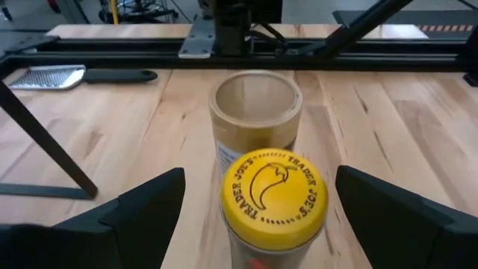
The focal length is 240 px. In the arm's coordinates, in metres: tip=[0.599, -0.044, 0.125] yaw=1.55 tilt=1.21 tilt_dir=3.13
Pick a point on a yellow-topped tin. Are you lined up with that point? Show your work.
Yellow-topped tin: at (274, 198)
Going straight down, the gripper lands at: (263, 182)
Offset right in the picture ≈ 0.004 m
Offset up in the picture ≈ -0.008 m
Picture right, in the arm's axes = (cos(yaw), sin(yaw)) = (cos(1.55), sin(1.55)) = (0.021, 1.000)
Picture up, in the arm's axes = (-sin(yaw), cos(yaw)) = (-1.000, 0.021)
Move = offset right × picture right + offset up × picture up = 0.004 × (0.021, 1.000) + (-0.008) × (-1.000, 0.021) = (0.008, 0.004) m
Target = tip + move = (0.599, -0.044) + (0.008, 0.004) = (0.607, -0.040) m
Distance to move = √(0.008² + 0.004²) = 0.009 m
Lined up (within 0.02 m)? 0.009 < 0.02, so yes
